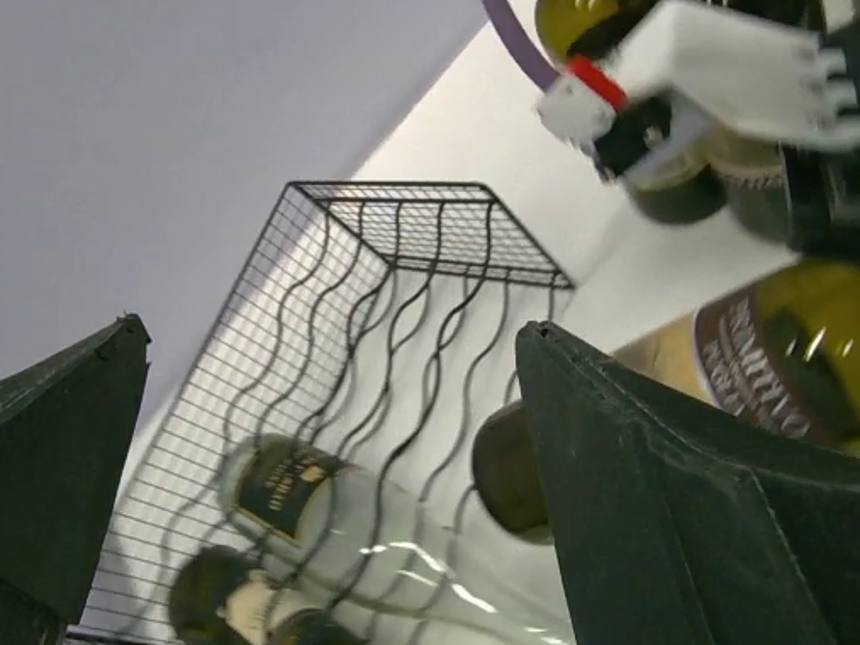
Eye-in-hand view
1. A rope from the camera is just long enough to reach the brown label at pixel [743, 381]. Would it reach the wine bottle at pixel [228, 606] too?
no
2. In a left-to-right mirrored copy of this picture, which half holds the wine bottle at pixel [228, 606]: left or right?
right
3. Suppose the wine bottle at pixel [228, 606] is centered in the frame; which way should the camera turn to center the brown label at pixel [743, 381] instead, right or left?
right
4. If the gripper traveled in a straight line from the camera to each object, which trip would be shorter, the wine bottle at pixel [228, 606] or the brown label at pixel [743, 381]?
the brown label
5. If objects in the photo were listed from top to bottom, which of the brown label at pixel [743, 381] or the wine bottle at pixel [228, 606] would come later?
the wine bottle
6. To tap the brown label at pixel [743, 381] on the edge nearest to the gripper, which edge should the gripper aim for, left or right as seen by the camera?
left
